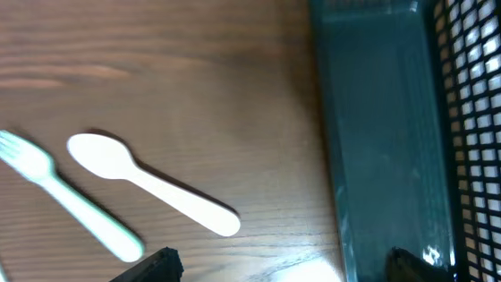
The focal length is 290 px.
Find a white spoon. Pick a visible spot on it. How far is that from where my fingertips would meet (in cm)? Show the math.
Where the fingertips would meet: pixel (276, 264), depth: about 9.5 cm
White spoon: pixel (101, 153), depth: about 25.7 cm
Ahead = object depth - fingertip depth = 25.7 - 9.5 = 16.2 cm
Right of the fingertips: about -15.8 cm
Down from the fingertips: about -4.1 cm
Straight-line distance = sqrt(ahead^2 + right^2 + down^2) = sqrt(16.2^2 + (-15.8)^2 + (-4.1)^2) = 23.0 cm
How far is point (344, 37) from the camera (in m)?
0.257
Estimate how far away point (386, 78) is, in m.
0.258
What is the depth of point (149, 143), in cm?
26.1
